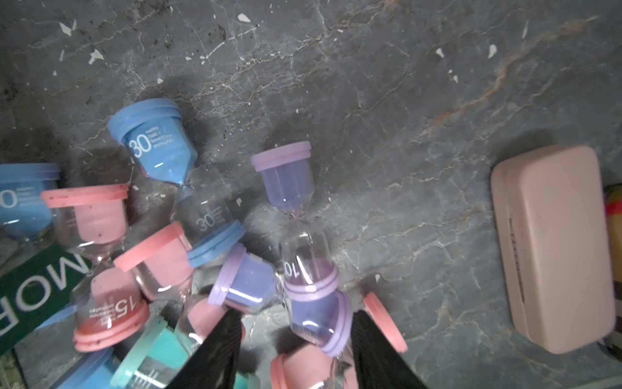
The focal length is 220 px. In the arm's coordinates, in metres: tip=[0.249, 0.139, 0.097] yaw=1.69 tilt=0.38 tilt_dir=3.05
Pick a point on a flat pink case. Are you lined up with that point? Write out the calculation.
Flat pink case: at (552, 246)
Going straight down, the gripper lands at: (295, 263)
Offset right in the image ≈ 0.209 m
Offset up in the image ≈ 0.004 m
Image right, in the arm's axes = (cos(yaw), sin(yaw)) = (cos(1.69), sin(1.69)) = (-0.119, 0.993)
Image up, in the arm's axes = (-sin(yaw), cos(yaw)) = (-0.993, -0.119)
Move = offset right · image right + offset up · image up = 0.209 · (-0.119, 0.993) + 0.004 · (-0.993, -0.119) = (-0.029, 0.207) m
Target = tip + move = (0.249, 0.139) + (-0.029, 0.207) = (0.220, 0.346) m
Distance to move = √((-0.029)² + 0.207²) = 0.209 m
Lined up (within 0.02 m)? 0.209 ≥ 0.02, so no
